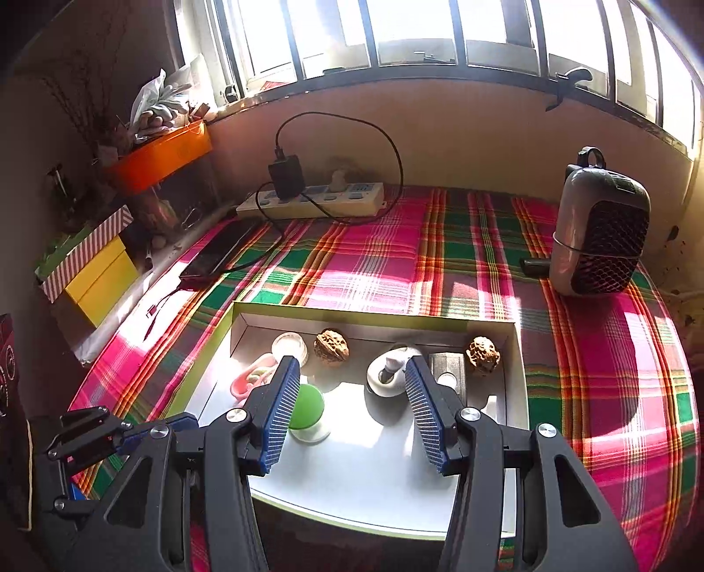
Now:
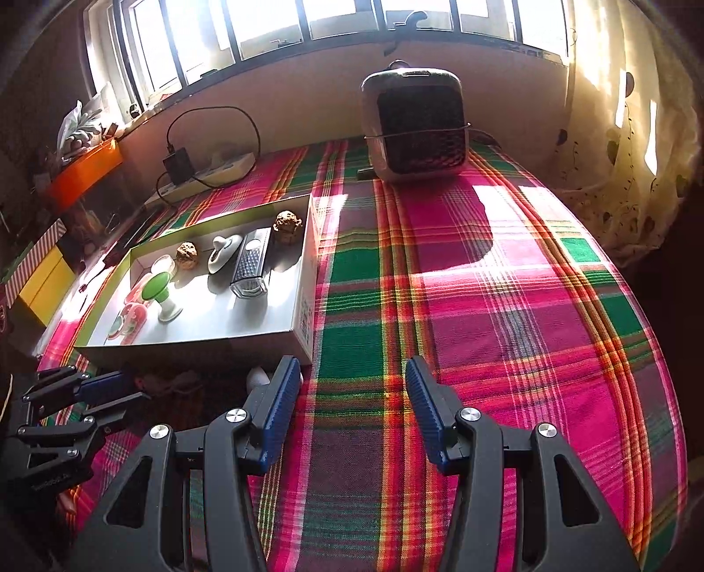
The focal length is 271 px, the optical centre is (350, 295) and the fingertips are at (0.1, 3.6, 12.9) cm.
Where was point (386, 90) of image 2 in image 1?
[601, 201]
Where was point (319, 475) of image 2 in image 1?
out of view
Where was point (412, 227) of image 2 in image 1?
[586, 374]
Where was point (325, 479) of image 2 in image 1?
out of view
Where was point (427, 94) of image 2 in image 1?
[630, 216]
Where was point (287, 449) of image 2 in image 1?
out of view
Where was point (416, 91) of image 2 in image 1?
[624, 211]
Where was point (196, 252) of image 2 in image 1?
[348, 350]
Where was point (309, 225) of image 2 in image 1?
[516, 371]
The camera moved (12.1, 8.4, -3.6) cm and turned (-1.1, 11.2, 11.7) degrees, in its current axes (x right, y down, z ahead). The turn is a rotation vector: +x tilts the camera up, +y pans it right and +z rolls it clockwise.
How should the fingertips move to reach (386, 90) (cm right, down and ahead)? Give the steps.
In image 1: (601, 201)
Lens distortion: too large to triangulate
Depth by eye ~ 20.9 cm
Right of the camera ~ 3.6 cm
Down from the camera ~ -20.2 cm
Offset = (right, down, depth) - fingertips = (3.6, -20.2, 20.9) - (0.1, 3.6, 12.9) = (3.5, -23.8, 8.0) cm
If I closed now, would that point be between the fingertips? no
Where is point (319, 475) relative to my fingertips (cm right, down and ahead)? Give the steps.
In image 1: out of view, so can't triangulate
Depth by eye ~ 11.1 cm
Right of the camera ~ -1.5 cm
Down from the camera ~ 8.9 cm
Offset = (right, down, depth) - fingertips = (-1.5, 8.9, 11.1) - (0.1, 3.6, 12.9) = (-1.6, 5.3, -1.8) cm
If I closed now, would that point be between the fingertips? no
